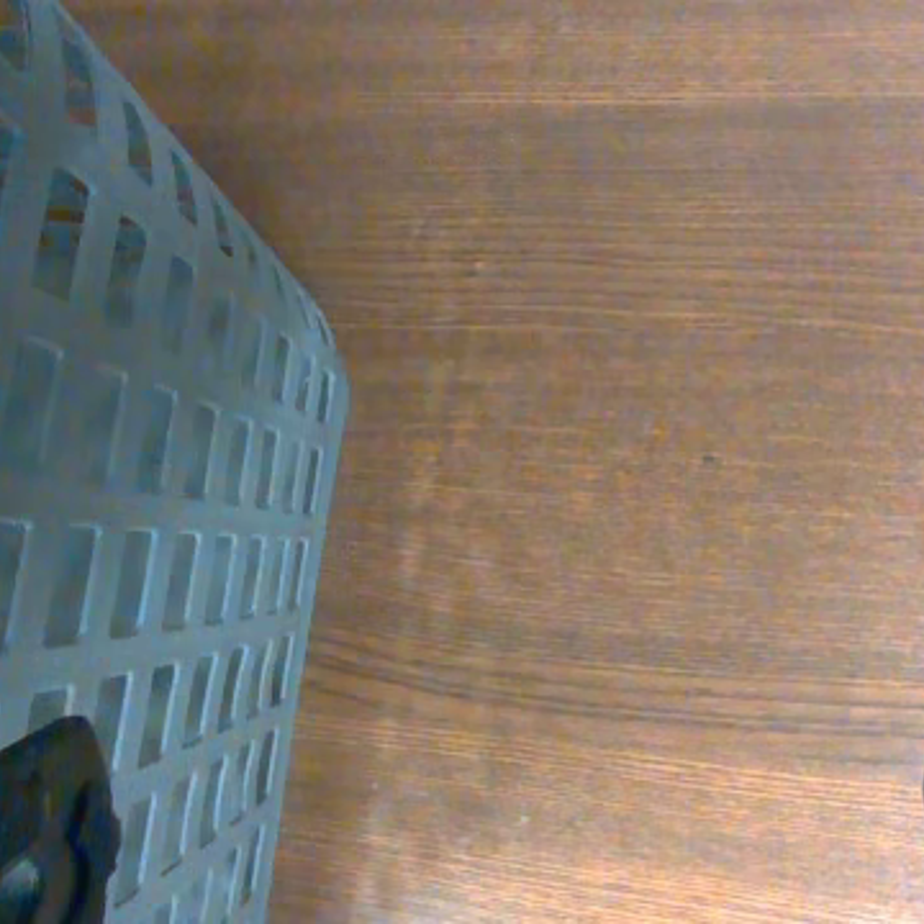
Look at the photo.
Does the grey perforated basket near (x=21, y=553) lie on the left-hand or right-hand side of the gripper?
Going by the photo, left.
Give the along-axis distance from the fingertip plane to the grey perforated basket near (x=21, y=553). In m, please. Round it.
Looks like 0.07 metres.
